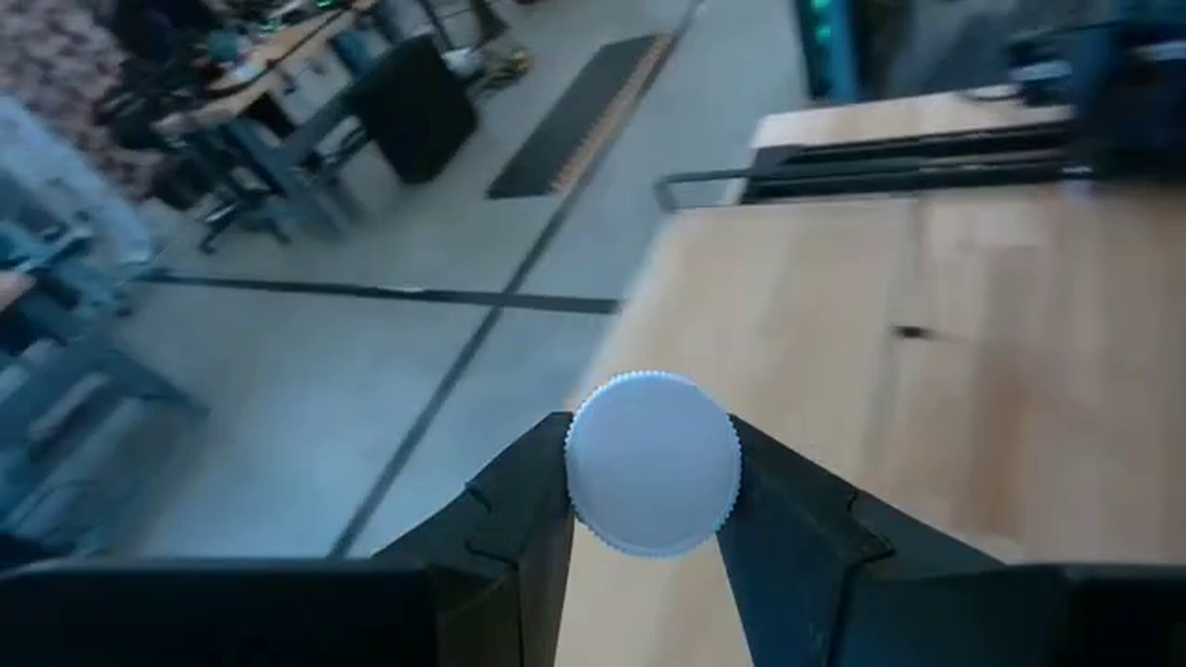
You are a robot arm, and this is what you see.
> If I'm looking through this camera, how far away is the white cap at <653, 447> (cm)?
8.7
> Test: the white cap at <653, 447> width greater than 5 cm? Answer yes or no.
no
